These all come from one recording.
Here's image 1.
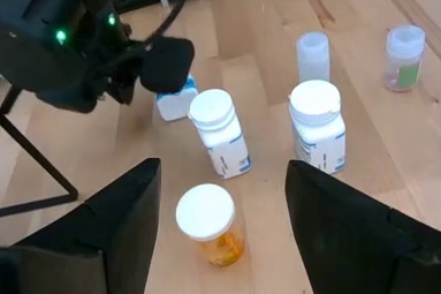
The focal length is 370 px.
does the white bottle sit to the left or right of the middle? right
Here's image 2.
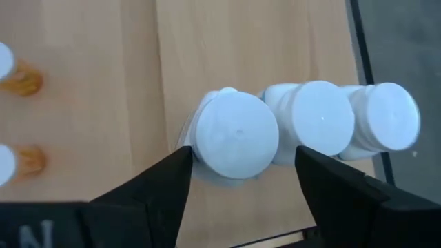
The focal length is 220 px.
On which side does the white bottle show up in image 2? right
